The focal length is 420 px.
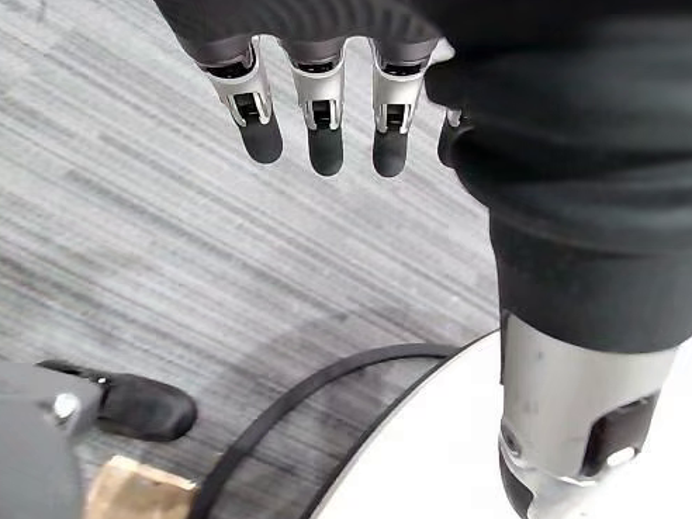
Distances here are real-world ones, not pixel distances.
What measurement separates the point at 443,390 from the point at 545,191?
21.3cm

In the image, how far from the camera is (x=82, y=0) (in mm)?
637

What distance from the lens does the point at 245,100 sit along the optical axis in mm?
156

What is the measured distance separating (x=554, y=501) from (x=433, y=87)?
3.45 inches

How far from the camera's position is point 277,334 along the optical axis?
1.934ft

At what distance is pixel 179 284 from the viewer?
57.3 cm

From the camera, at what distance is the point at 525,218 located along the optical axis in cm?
5.9

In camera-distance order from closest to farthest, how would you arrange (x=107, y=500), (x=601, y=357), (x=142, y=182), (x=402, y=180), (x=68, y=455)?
(x=601, y=357)
(x=68, y=455)
(x=107, y=500)
(x=142, y=182)
(x=402, y=180)

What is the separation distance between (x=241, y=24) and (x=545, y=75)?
7.1cm

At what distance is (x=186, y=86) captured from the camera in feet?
2.120

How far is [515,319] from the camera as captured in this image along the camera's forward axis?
0.075 metres

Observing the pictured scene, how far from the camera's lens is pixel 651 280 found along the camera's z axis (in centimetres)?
5.8

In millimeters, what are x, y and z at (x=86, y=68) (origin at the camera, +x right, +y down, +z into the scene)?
(-354, -261, 616)

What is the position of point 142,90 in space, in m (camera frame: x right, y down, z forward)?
(-0.285, -0.237, 0.628)

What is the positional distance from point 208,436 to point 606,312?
0.559 metres

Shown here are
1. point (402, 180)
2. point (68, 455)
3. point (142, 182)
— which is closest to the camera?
point (68, 455)

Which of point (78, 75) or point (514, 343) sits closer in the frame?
point (514, 343)

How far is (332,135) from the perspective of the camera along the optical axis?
192 millimetres

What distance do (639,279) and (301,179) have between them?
620mm

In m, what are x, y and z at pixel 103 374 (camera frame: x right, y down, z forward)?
(-0.286, 0.137, 0.518)

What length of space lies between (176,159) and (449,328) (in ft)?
1.560

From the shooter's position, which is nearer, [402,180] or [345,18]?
[345,18]
